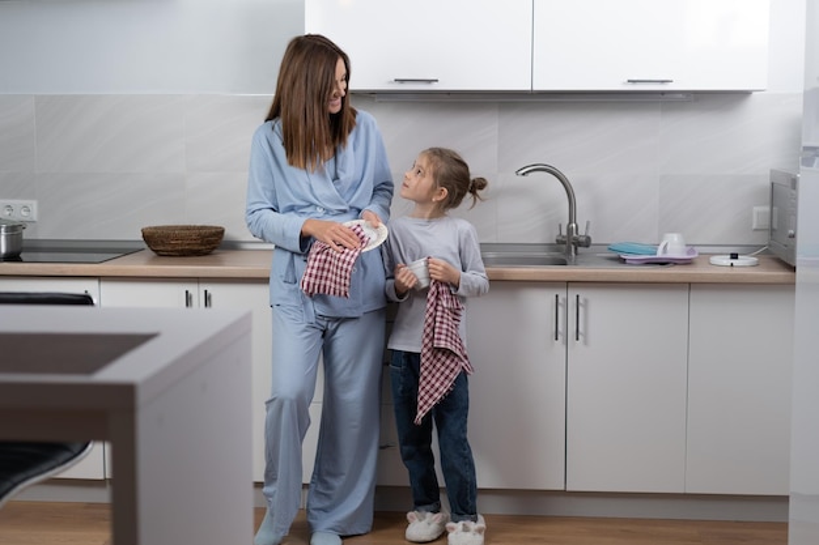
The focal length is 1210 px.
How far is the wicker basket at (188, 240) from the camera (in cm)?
373.6
